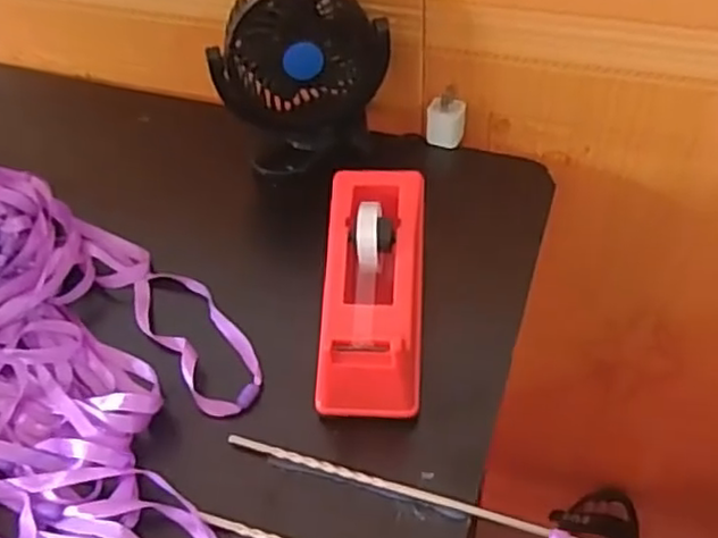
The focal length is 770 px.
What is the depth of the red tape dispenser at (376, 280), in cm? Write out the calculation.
Endpoints: (375, 170), (365, 418)
Real size: about 15.5 cm
Size in the image = sqrt((375 - 365)^2 + (418 - 170)^2) = 248 px
Depth = focal length * real size / size in the image = 770 * 15.5 / 248 = 48.1 cm
